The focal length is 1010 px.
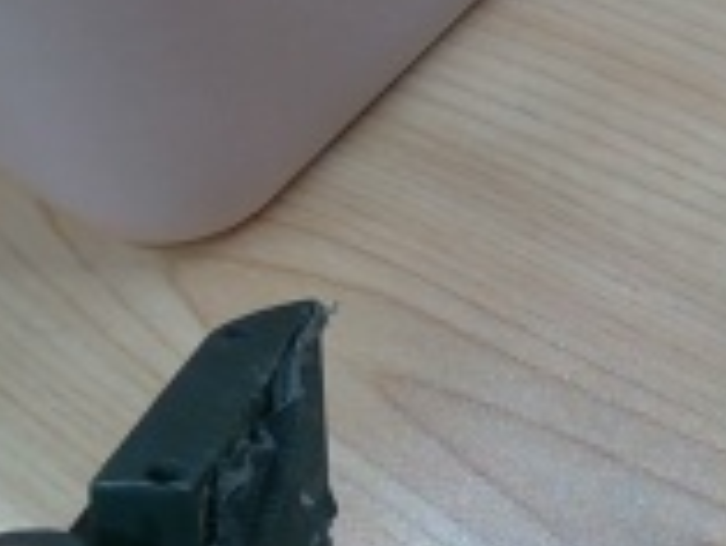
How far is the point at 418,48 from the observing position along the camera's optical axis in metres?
0.176

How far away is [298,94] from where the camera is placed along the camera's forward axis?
6.06 inches

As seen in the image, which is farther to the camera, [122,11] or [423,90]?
[423,90]

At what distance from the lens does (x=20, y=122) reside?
149 millimetres

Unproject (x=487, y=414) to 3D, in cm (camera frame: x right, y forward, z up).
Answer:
(1.8, 14.1, -2.0)

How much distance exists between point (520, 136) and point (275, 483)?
0.101 m

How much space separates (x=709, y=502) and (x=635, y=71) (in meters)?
0.083

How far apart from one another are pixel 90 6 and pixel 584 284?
0.078 meters

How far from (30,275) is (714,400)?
10.5cm

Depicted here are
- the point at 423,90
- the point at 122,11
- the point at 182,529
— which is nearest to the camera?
the point at 182,529

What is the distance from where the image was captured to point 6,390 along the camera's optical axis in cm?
15.2

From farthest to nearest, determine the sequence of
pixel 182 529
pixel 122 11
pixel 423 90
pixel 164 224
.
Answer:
pixel 423 90 → pixel 164 224 → pixel 122 11 → pixel 182 529

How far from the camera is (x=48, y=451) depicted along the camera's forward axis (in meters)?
0.145

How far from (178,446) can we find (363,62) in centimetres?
10.1

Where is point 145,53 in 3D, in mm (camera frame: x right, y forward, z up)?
(-26, 132, 27)

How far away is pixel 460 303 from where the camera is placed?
0.152 metres

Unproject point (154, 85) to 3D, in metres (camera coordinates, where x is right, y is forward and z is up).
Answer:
(-0.026, 0.136, 0.024)

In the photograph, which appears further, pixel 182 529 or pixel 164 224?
pixel 164 224

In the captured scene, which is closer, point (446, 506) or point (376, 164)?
point (446, 506)

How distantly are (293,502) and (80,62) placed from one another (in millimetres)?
68

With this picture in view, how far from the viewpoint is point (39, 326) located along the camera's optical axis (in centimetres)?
15.8

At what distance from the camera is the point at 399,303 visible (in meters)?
0.154

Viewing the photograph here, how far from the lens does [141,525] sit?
0.070 metres
